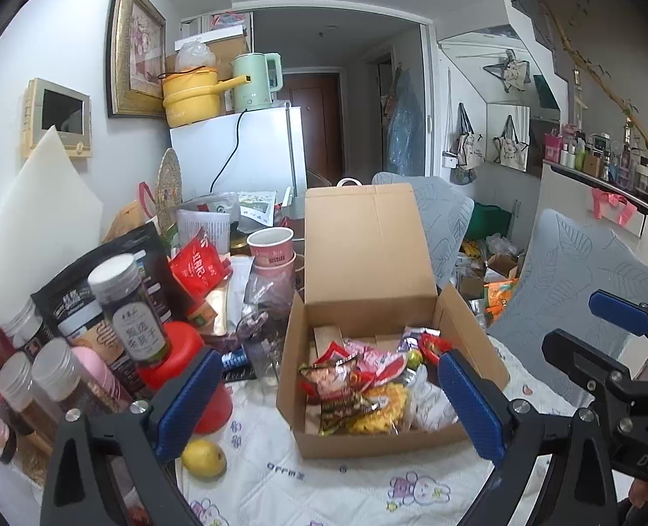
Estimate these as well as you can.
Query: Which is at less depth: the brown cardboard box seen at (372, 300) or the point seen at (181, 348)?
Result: the point seen at (181, 348)
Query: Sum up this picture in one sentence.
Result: An open cardboard box of packaged snacks sits on a cluttered table covered with a white patterned cloth, with jars, cups and other household items to its left.
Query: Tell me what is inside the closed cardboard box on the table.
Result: The box is open; it holds snack packets.
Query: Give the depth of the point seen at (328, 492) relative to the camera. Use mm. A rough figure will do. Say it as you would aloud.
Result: two hundred thirty-three millimetres
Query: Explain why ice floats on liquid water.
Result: Ice is less dense than liquid water because its molecules are spaced farther apart when frozen.
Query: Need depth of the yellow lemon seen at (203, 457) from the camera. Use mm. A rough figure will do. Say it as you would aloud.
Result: two hundred thirty-nine millimetres
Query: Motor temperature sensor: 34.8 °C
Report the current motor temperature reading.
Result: 34.8 °C
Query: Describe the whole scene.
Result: A crowded table in a home holds an open cardboard box of colourful packets, along with jars, stacked paper cups and a yellow fruit. Behind it are grey-blue patterned chairs, a white fridge with a yellow pot and a green kettle on top, and a doorway. Black and blue gripper parts show at the lower left and right edges.
